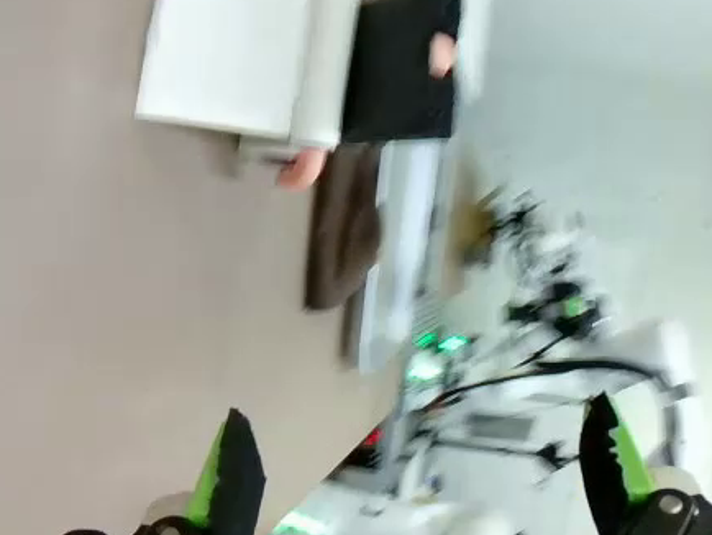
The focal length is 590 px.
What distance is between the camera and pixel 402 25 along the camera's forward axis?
0.30m

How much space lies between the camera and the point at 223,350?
43.2 cm

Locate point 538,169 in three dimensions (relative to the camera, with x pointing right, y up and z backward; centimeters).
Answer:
(136.3, 73.5, -424.2)

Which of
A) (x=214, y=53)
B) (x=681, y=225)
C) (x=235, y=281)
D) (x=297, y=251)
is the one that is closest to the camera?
(x=214, y=53)

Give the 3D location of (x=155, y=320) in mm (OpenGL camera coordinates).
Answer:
(-122, -32, -344)

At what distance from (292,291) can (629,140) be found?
4125mm

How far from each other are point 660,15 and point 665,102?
112.0 cm

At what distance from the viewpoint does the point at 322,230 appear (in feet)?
1.88

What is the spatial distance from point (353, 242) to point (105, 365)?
363 millimetres

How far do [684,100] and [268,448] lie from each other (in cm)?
437.1

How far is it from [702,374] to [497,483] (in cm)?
168.3

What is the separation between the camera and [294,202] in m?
0.52

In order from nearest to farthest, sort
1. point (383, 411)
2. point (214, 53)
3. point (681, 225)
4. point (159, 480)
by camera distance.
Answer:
point (214, 53)
point (159, 480)
point (383, 411)
point (681, 225)

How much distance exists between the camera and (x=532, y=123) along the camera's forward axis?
14.020ft

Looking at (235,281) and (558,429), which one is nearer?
(235,281)

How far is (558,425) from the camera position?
11.084 feet

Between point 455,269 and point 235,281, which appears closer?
point 235,281

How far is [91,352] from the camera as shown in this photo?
0.946 feet

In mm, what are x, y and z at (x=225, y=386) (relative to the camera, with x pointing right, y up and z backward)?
(-101, -91, -443)

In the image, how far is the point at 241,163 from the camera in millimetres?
421

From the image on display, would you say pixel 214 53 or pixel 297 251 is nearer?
pixel 214 53

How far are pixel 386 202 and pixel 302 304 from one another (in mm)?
289

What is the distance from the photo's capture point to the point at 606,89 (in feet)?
13.26
